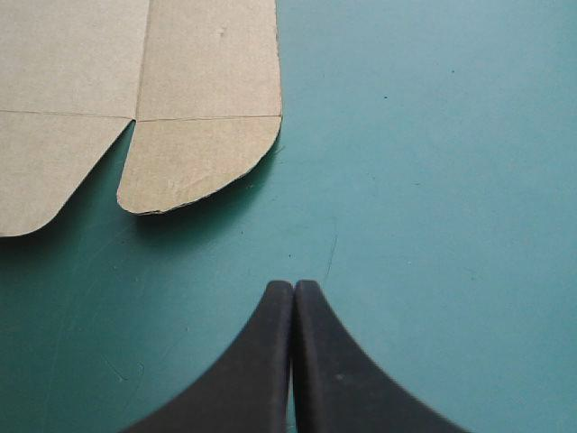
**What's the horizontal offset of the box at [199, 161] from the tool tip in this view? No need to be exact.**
Should be 6 centimetres left.

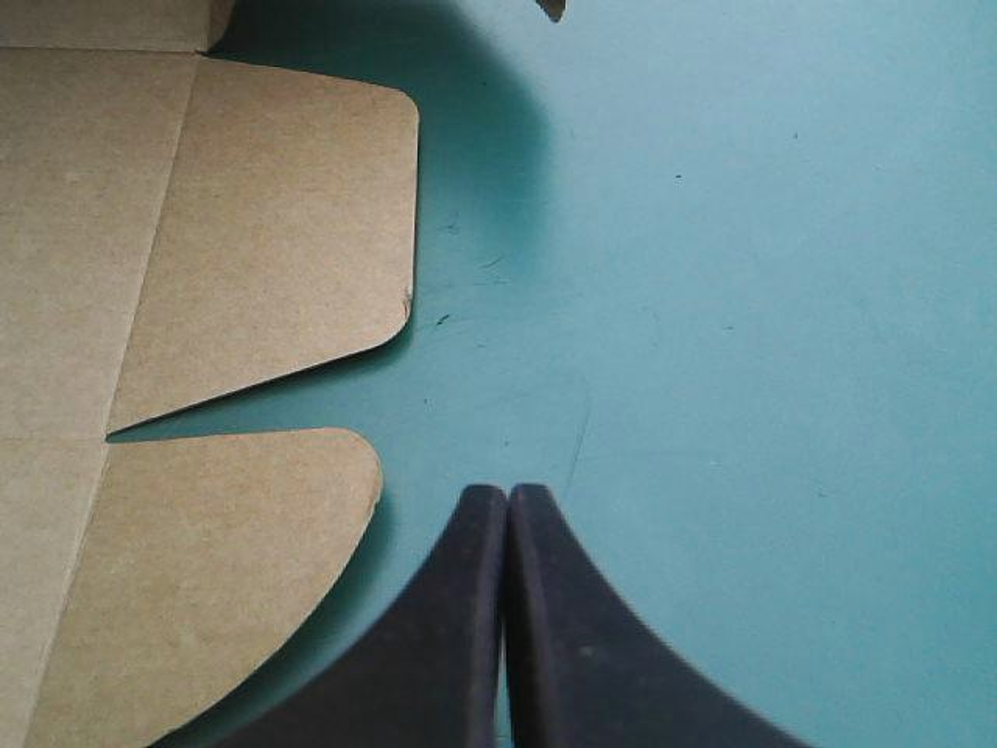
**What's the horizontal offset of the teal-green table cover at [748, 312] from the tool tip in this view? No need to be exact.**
Should be 9 centimetres right.

